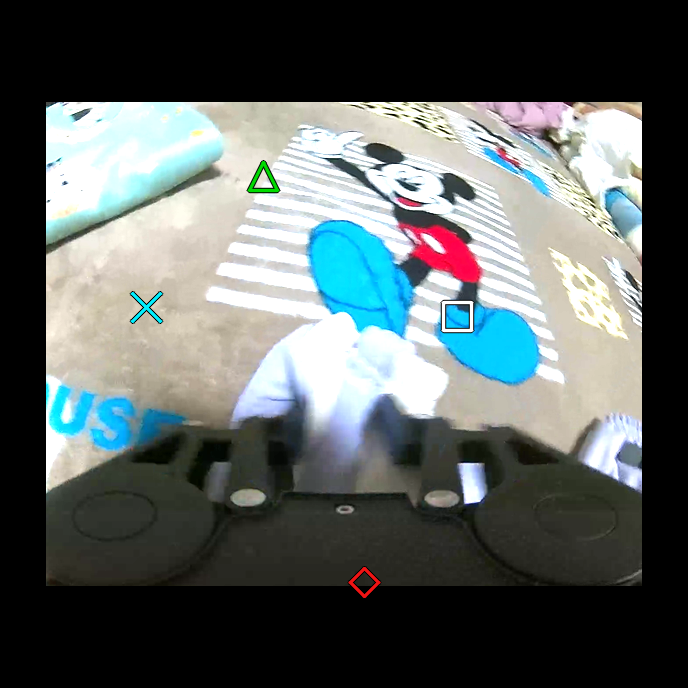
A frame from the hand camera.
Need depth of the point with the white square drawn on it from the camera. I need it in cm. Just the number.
25.3
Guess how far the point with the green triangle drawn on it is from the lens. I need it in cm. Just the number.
28.2
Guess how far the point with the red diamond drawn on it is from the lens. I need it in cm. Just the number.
4.2
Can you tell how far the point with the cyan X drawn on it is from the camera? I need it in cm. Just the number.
17.8
